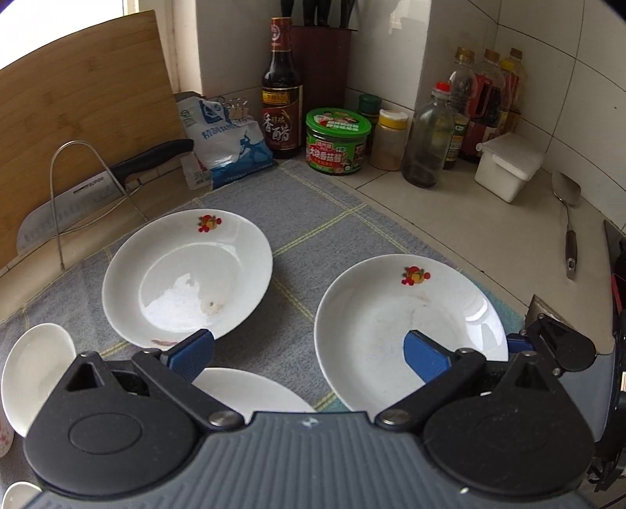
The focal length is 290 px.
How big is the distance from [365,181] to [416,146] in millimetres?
100

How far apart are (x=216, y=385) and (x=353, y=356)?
0.385ft

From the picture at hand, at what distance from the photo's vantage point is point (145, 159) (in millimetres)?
331

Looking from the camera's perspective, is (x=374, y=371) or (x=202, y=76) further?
(x=202, y=76)

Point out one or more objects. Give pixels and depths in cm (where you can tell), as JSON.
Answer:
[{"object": "wire rack", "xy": [71, 196]}, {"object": "tabletop", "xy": [508, 235], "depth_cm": 38.0}, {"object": "shallow plate", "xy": [407, 324]}, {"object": "deep plate", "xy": [187, 278], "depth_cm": 29.3}]

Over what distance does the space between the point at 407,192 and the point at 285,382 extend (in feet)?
1.124

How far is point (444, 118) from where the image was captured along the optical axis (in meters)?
0.360

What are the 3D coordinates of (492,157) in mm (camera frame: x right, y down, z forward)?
(319, -184, 413)

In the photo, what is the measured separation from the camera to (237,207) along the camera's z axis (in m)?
0.385

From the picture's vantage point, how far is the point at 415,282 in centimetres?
29.2

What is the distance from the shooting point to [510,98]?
1.546 feet

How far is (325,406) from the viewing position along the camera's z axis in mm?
218

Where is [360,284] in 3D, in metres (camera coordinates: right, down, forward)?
(0.048, 0.021, 0.277)

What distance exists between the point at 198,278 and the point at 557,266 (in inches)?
20.29

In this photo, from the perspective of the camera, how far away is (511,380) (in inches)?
2.51

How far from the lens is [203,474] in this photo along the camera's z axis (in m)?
0.039

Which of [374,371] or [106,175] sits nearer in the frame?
[374,371]

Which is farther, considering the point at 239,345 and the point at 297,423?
the point at 239,345
